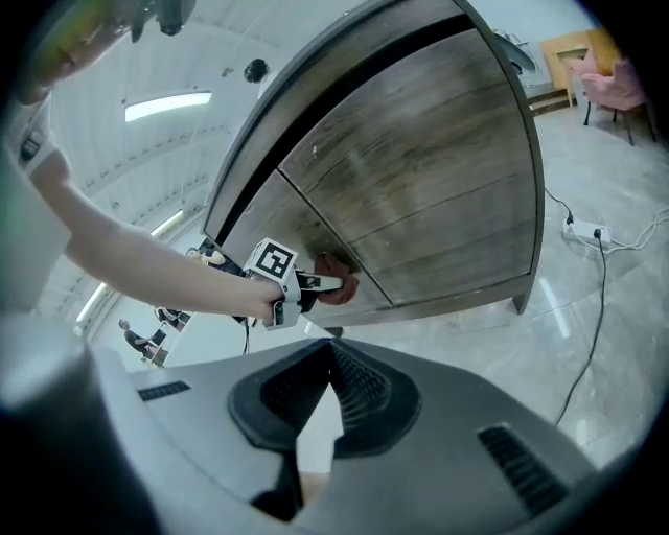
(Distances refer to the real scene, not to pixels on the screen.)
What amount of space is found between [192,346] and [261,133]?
5.858 ft

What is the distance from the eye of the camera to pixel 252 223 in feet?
1.172

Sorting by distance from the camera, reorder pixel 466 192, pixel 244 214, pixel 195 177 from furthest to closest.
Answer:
pixel 195 177, pixel 244 214, pixel 466 192

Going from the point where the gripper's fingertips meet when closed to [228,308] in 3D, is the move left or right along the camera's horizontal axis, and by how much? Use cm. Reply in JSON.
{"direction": "left", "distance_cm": 16.8}

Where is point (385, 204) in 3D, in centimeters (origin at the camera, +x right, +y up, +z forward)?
(8.5, 10.3, 24.7)

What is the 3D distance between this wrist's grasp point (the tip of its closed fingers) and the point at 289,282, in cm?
18.3

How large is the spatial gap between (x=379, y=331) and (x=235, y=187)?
0.705 meters

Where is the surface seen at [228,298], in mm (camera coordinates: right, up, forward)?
(-171, -52, 229)

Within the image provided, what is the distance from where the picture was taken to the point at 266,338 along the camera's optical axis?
4.244 feet

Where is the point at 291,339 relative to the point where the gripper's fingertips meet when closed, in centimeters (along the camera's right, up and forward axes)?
(-29.7, -46.9, 95.5)

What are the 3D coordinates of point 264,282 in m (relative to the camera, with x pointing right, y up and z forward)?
(-0.120, -0.029, 0.264)

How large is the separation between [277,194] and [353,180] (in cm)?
15.2

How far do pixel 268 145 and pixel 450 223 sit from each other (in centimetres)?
33.1

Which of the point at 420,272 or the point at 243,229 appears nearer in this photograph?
the point at 420,272

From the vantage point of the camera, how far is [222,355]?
4.192ft

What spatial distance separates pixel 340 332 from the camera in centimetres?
74.7

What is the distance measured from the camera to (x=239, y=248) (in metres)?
0.443

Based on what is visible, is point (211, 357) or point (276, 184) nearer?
point (276, 184)

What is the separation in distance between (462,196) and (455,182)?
0.027 meters

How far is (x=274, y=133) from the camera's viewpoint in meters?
0.199

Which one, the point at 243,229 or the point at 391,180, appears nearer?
the point at 391,180

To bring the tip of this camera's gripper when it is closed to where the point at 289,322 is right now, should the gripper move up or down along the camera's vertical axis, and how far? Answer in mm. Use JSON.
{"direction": "down", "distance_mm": 54}

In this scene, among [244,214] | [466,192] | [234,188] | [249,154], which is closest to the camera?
[466,192]

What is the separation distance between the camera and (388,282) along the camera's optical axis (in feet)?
1.254

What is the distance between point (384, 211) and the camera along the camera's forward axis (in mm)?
257

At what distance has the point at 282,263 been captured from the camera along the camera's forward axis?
0.901 feet

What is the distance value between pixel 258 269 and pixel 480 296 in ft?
1.662
